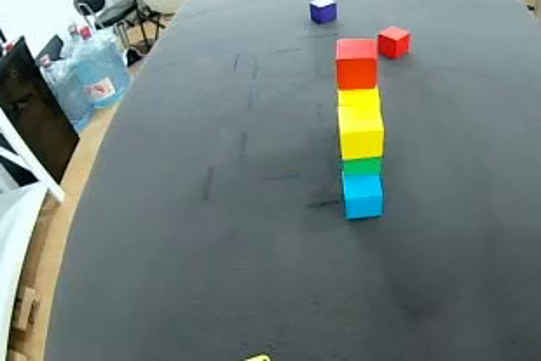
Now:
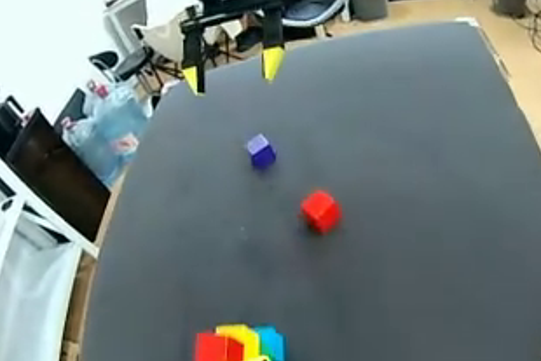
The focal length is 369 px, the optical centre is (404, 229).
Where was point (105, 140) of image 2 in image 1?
[80, 83]
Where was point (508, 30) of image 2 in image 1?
hidden
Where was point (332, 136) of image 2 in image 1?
[387, 10]
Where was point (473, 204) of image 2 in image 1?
[516, 58]
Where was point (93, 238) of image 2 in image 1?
[59, 179]
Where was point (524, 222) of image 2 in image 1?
out of view
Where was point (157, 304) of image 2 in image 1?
[207, 114]
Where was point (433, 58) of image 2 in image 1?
out of view
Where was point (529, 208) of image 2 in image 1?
out of view
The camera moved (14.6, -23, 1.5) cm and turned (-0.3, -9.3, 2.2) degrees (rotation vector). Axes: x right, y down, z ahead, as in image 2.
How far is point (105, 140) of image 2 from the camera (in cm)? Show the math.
Match in image 1: (80, 83)
Lens distortion: too large to triangulate
Depth by eye ≈ 154.5 cm
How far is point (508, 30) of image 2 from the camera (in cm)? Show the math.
Match in image 1: hidden, so can't triangulate
Depth by eye ≈ 195.4 cm
